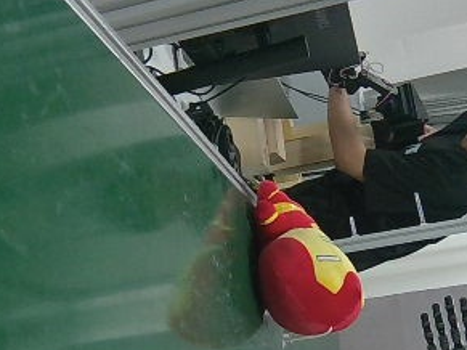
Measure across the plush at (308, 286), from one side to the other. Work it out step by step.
Actual size ≈ 15.4 cm
Edges: (257, 229), (345, 327)
Apparent size = sqrt((345 - 257)^2 + (327 - 229)^2) = 132 px
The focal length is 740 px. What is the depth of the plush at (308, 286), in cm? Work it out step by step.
Distance = focal length * actual size / apparent size = 740 * 15.4 / 132 = 86.3 cm
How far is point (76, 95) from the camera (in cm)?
44.0
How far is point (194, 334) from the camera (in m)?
0.592
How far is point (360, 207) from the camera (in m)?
1.976
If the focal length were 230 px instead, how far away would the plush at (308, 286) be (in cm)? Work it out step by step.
Distance = focal length * actual size / apparent size = 230 * 15.4 / 132 = 26.8 cm
